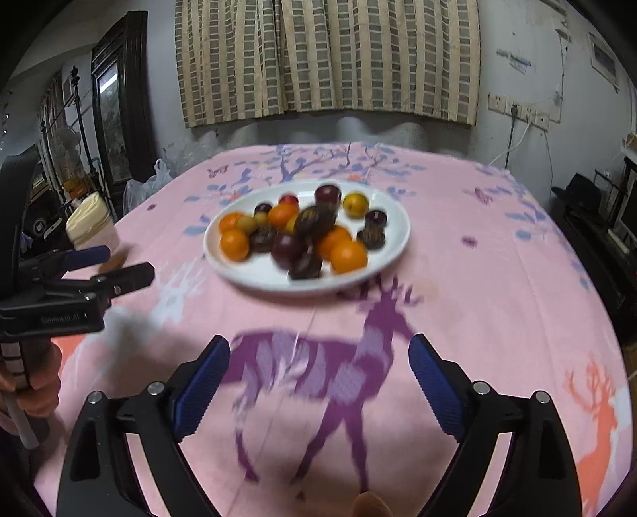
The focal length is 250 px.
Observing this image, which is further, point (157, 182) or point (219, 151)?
point (219, 151)

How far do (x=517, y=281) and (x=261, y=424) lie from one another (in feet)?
1.008

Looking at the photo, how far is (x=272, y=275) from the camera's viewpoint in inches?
10.25

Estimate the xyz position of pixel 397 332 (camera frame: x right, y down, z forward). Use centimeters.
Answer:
(6.8, 5.4, 20.5)

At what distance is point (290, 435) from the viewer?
14.6cm

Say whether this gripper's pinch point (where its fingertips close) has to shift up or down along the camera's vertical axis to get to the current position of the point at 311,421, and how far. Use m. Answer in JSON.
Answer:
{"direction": "down", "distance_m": 0.073}

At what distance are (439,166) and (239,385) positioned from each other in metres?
0.607

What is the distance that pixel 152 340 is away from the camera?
0.680ft

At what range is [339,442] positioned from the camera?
0.141m

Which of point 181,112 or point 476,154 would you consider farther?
point 181,112

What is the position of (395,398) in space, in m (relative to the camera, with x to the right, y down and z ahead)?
(0.057, 0.096, 0.161)

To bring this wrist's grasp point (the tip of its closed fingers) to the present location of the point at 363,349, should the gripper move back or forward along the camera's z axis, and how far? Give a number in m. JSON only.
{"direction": "forward", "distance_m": 0.066}

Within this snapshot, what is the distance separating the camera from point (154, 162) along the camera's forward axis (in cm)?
123.6

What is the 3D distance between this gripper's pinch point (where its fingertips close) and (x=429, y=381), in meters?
0.062

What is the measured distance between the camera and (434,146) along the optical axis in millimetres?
907

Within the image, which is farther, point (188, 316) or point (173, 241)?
point (173, 241)

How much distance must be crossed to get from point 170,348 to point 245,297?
97mm

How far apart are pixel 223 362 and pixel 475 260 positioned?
0.967 feet

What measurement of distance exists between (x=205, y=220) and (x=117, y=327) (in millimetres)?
230

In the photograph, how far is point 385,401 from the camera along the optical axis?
6.31 inches

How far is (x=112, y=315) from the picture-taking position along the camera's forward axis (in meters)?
0.227

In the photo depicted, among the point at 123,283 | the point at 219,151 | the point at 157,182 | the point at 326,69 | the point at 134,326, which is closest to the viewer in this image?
the point at 123,283

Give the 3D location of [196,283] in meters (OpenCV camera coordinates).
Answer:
(-0.147, 0.015, 0.266)

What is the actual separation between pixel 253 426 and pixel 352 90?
1117 mm

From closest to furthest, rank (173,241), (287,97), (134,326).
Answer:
(134,326)
(173,241)
(287,97)

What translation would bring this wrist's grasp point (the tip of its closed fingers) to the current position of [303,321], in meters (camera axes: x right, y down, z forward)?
(-0.016, 0.009, 0.090)

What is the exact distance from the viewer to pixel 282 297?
242mm
